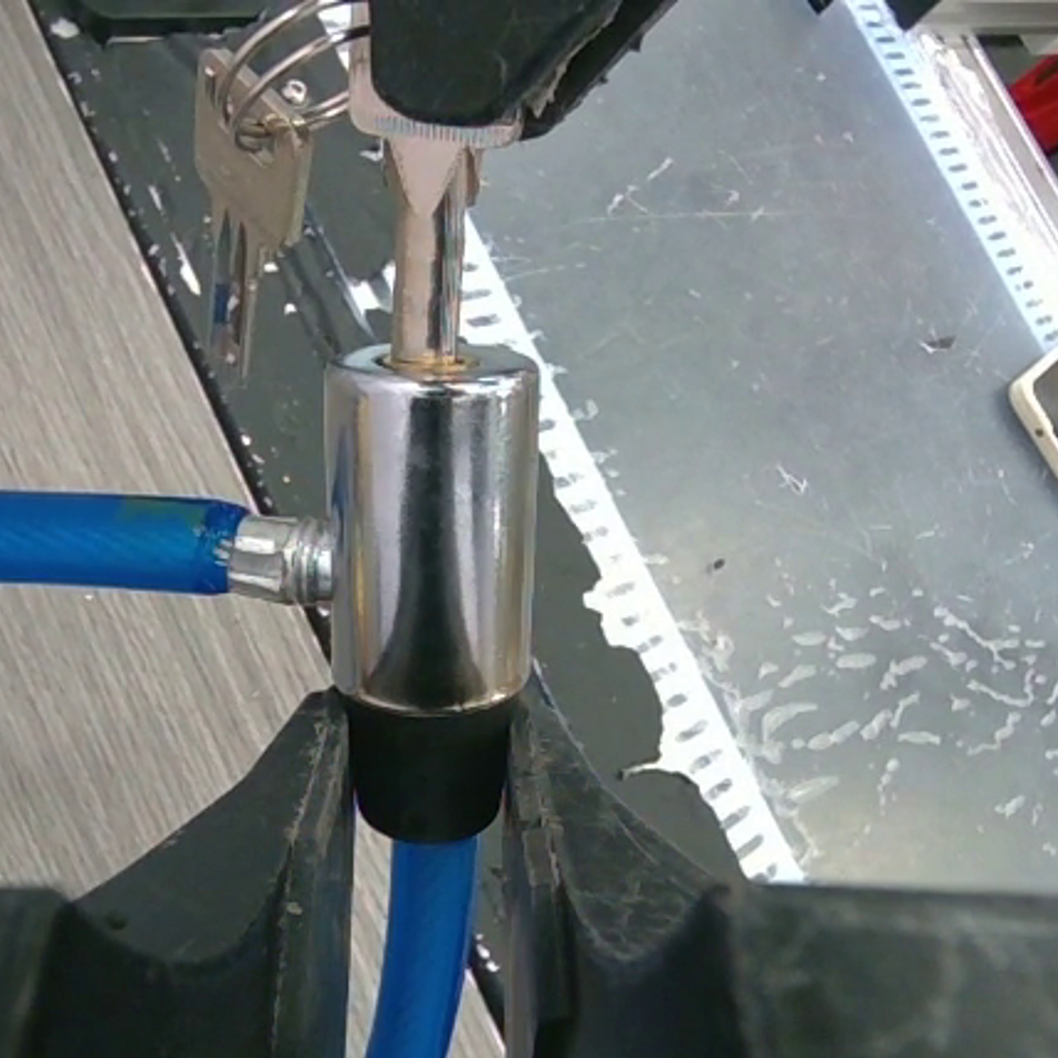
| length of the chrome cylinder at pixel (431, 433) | 3.8cm |
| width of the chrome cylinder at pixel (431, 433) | 2.3cm |
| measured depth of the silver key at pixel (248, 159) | 11.3cm |
